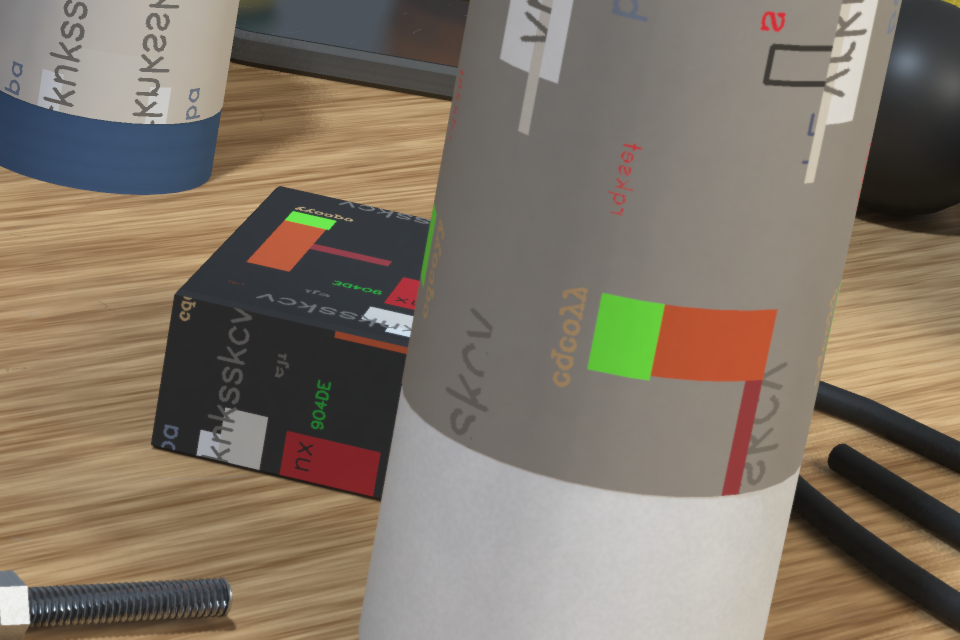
nearest pick (pixel 75,5, the bolt near 107,602): The bolt near 107,602.
nearest pick (pixel 768,193, pixel 252,11): Pixel 768,193.
dist pixel 894,25 to the bolt near 107,602: 14 cm.
direct distance pixel 527,422–pixel 718,409: 3 cm.
pixel 718,409 distance from viewpoint: 52 cm.
